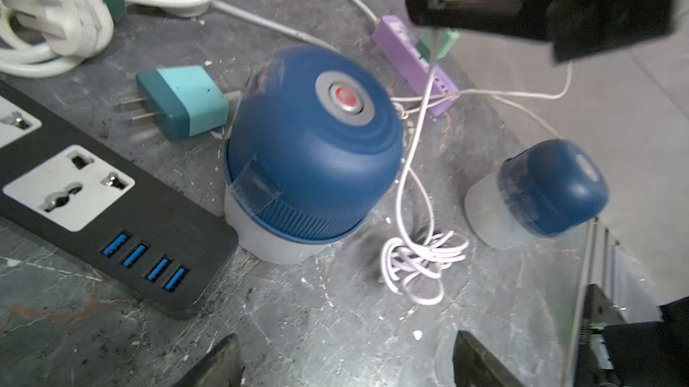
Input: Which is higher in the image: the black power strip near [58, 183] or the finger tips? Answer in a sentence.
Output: The black power strip near [58, 183] is higher in the image.
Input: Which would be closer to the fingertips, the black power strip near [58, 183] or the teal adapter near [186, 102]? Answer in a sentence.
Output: The black power strip sits closer.
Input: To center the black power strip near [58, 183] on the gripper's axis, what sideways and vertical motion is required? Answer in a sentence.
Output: It's 0.143 m left and 0.040 m up.
